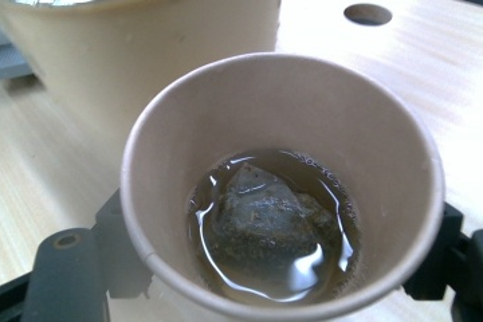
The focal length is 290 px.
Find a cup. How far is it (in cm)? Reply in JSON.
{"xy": [259, 101], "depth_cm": 10.5}
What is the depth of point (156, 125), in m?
0.082
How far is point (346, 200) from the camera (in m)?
0.107
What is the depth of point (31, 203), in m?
0.197
